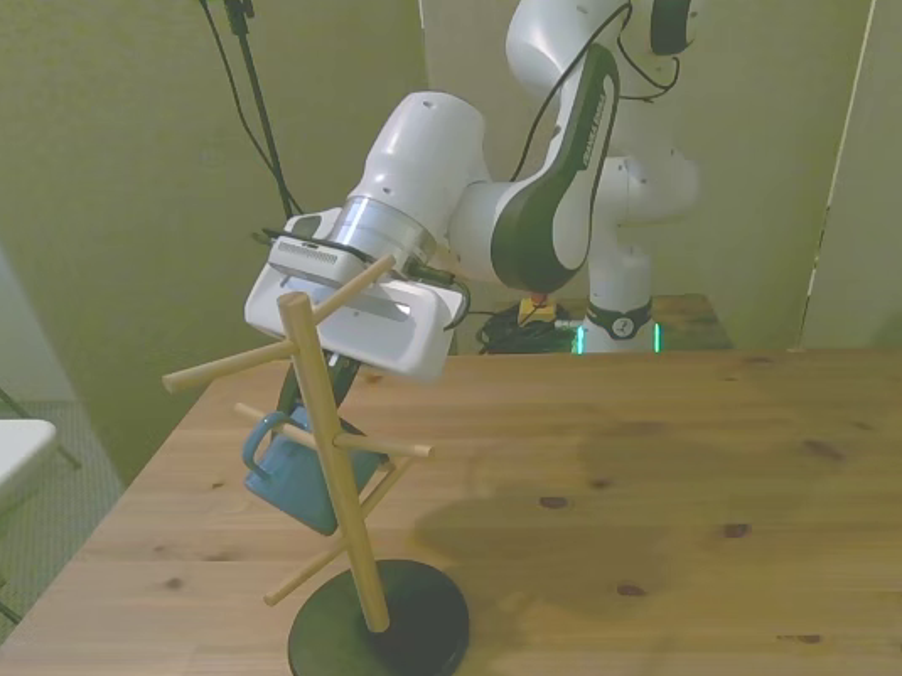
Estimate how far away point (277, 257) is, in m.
0.590
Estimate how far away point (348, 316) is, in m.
0.548
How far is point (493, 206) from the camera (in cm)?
61.8
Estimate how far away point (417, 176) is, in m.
0.555
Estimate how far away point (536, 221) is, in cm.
60.3
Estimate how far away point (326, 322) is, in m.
0.553
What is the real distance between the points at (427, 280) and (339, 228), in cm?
8.9
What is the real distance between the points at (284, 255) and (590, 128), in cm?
33.2
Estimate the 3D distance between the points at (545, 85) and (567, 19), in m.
0.076
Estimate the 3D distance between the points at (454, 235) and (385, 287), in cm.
11.3
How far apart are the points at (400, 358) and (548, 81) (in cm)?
33.7
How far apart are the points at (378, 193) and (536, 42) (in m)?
0.254
